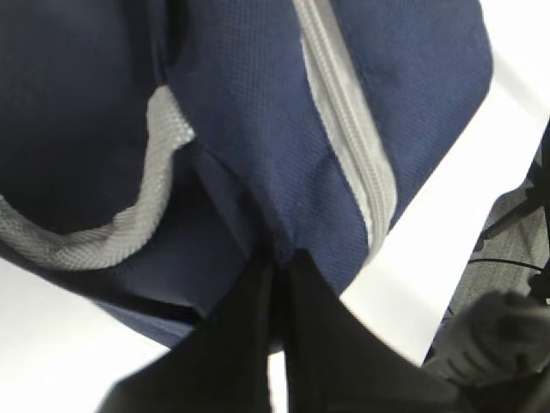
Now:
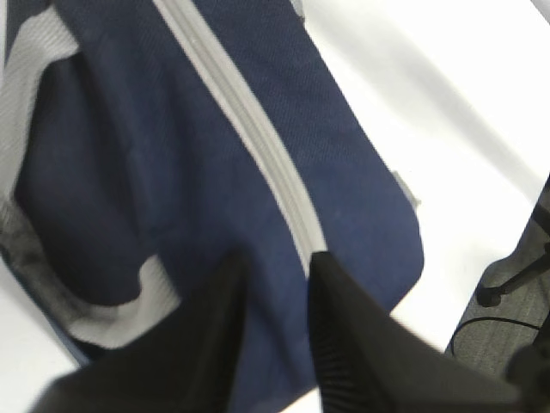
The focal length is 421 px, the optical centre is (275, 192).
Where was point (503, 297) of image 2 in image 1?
[485, 242]
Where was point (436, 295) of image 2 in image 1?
[445, 232]
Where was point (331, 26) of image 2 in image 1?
out of view
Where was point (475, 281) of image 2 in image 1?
[485, 217]
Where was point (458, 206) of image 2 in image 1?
[467, 134]
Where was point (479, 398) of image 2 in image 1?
on the gripper
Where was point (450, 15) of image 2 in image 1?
out of view
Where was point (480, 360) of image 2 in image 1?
[463, 304]
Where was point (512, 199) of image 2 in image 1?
[522, 126]
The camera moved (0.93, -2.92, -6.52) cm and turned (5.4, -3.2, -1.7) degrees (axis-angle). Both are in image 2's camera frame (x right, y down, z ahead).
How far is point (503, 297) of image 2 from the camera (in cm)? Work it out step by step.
In image 1: (485, 242)
Lens distortion: small
Corrected for the turn = (485, 242) rotated by (-5.4, 3.2, 1.7) degrees = (517, 292)
Shift in x = 517 - 503 = 14 px
Pixels from centre = 517 - 275 = 242 px
Depth = (focal length * move right - pixels from centre * move ahead) / shift = (421 * 0.93 - 242 * (-6.52)) / 14 = (391.53 - (-1577.84)) / 14 = 1969.37 / 14 = 140.7 cm
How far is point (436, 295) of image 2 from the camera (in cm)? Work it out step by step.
In image 1: (445, 232)
Lens distortion: small
Corrected for the turn = (445, 232) rotated by (-5.4, 3.2, 1.7) degrees = (474, 280)
Shift in x = 474 - 436 = 38 px
Pixels from centre = 474 - 275 = 199 px
Depth = (focal length * move right - pixels from centre * move ahead) / shift = (421 * 0.93 - 199 * (-6.52)) / 38 = (391.53 - (-1297.48)) / 38 = 1689.01 / 38 = 44.4 cm
